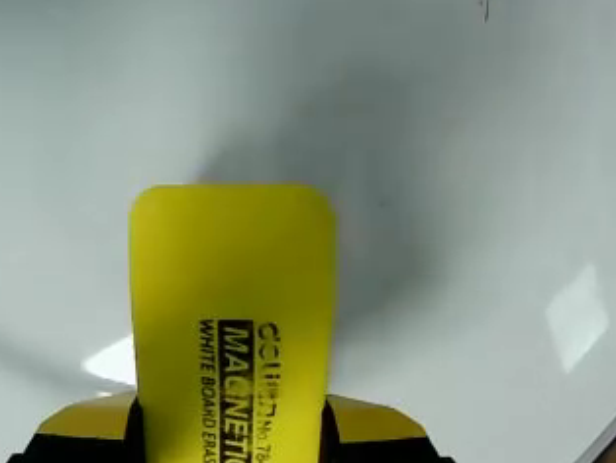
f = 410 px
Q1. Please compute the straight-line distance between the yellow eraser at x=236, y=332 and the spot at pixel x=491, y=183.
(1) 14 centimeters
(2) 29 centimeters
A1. 1

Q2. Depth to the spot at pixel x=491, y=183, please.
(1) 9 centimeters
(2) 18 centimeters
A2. 2

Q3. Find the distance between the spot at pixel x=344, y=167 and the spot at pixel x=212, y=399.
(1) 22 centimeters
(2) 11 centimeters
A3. 2

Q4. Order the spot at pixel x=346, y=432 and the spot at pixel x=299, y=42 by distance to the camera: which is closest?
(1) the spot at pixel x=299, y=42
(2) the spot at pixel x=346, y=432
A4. 2

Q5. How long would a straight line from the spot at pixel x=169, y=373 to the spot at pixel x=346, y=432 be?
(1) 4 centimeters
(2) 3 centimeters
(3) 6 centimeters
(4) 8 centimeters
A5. 1

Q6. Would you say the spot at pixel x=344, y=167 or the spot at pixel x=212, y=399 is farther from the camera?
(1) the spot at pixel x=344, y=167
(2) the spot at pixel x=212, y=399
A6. 1

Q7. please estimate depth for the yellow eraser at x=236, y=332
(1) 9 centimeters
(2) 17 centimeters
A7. 1

